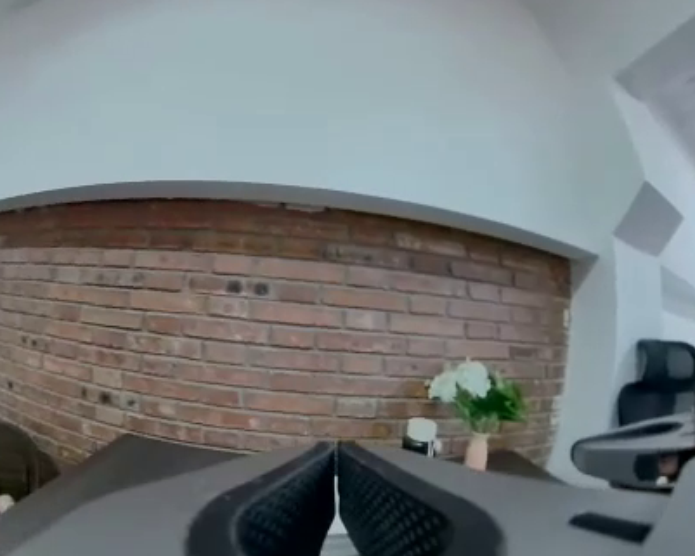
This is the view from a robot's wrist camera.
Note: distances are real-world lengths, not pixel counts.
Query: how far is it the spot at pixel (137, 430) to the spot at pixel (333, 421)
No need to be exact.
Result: 567 mm
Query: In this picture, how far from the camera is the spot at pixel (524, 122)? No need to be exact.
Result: 711 mm
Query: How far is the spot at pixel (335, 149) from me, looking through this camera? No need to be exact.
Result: 595 mm
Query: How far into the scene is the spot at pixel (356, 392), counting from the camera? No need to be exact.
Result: 650 mm
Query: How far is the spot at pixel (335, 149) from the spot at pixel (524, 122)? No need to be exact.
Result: 640 mm
